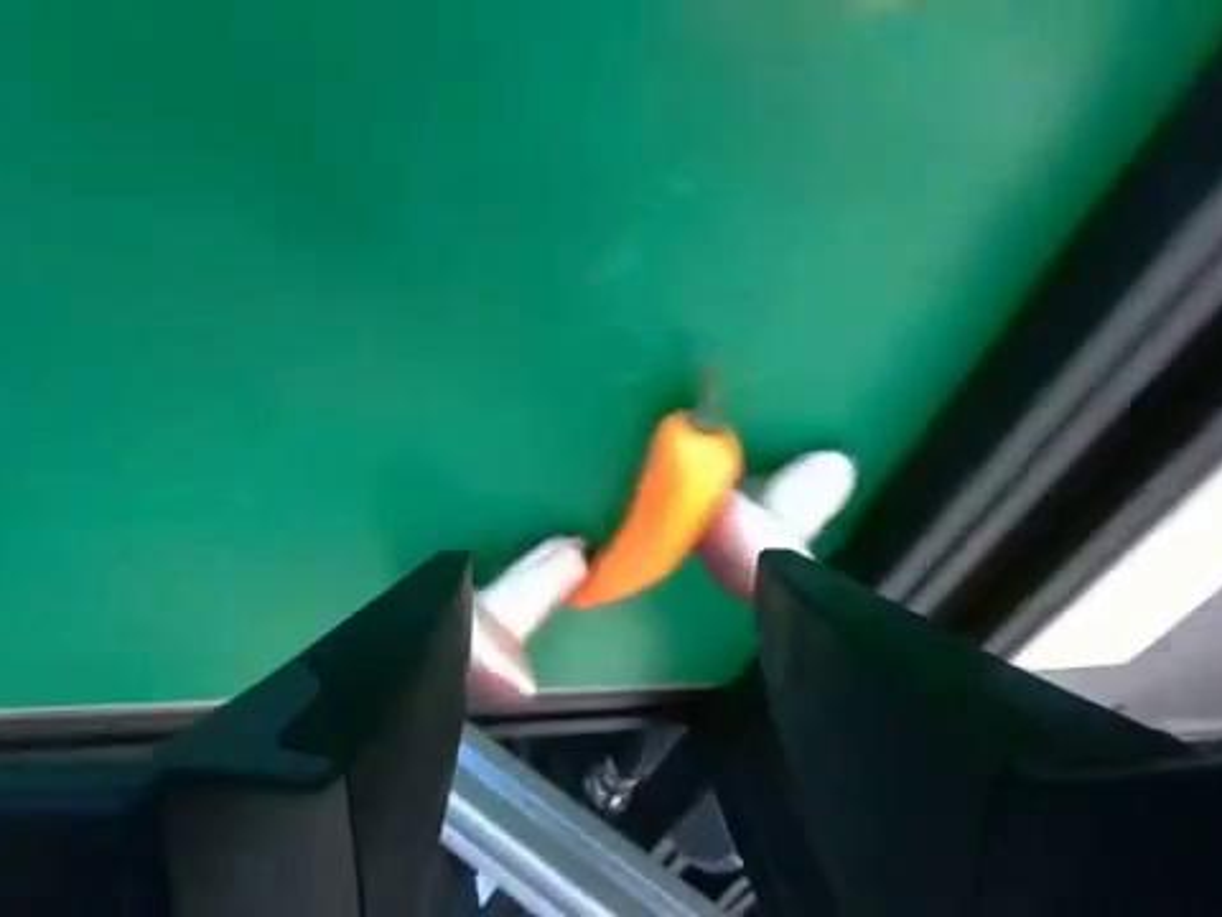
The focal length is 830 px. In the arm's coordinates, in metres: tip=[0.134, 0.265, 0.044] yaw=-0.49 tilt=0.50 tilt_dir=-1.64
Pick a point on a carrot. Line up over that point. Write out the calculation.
Carrot: pixel (658, 505)
Spot straight below the gripper: (558, 373)
Error right in the image ≈ 0.016 m
Error up in the image ≈ -0.026 m
Image right, in the arm's axes = (cos(yaw), sin(yaw)) = (cos(-0.49), sin(-0.49)) = (0.882, -0.471)
Image up, in the arm's axes = (-sin(yaw), cos(yaw)) = (0.471, 0.882)
Move = error right × image right + error up × image up = 0.016 × (0.882, -0.471) + (-0.026) × (0.471, 0.882) = (0.002, -0.030) m
Goal = tip + move = (0.134, 0.265) + (0.002, -0.030) = (0.136, 0.235) m
Length of the move = √(0.002² + (-0.030)²) = 0.030 m
Already lined up (within 0.02 m)? 0.030 ≥ 0.02, so no
